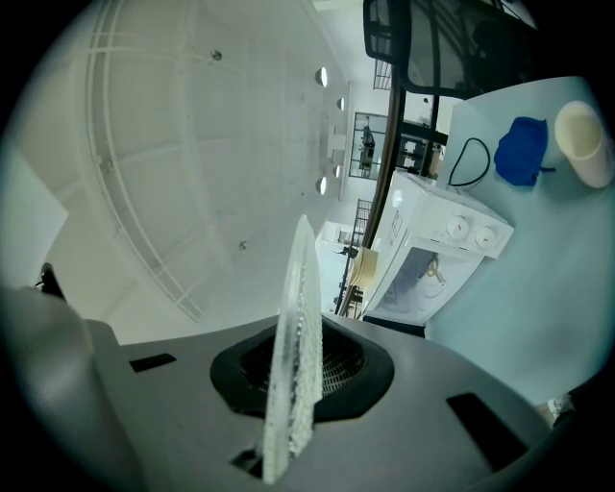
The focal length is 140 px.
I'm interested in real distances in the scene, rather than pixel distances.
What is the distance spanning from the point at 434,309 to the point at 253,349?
56.1cm

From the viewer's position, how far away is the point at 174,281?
184.4 cm

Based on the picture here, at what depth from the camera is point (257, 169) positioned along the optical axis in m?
3.023

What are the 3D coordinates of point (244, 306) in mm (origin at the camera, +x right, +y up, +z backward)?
(-1273, -1285, -2670)

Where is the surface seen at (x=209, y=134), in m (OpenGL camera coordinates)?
(-1.666, 1.858, -1.855)

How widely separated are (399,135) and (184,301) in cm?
334.3

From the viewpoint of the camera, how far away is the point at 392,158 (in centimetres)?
56.3

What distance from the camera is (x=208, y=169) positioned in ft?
6.805

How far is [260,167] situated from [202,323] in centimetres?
357.3

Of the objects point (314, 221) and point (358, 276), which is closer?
point (358, 276)

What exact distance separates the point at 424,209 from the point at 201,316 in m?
3.490

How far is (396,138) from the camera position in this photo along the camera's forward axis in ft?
1.721

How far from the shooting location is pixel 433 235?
24.0 cm

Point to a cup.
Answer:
(587, 142)

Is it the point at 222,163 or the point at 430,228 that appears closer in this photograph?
the point at 430,228

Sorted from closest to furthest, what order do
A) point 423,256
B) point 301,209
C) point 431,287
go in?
point 431,287 < point 423,256 < point 301,209

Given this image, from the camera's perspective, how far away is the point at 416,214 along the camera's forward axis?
0.245m

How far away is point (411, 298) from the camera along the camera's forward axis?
485mm
